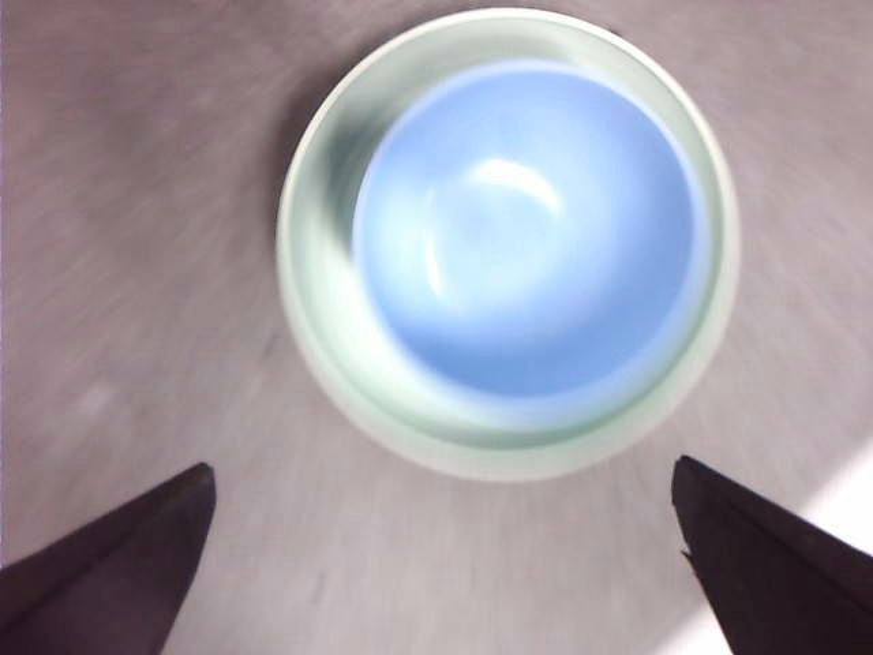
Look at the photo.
How far should the hand move laterally to line up with the blue bowl seen at (535,251)?
(A) 40 millimeters to the right
(B) 40 millimeters to the left
Answer:
A
How far does the hand have to reach forward to get level with the blue bowl seen at (535,251)?
(A) 99 millimeters
(B) 178 millimeters
Answer:
B
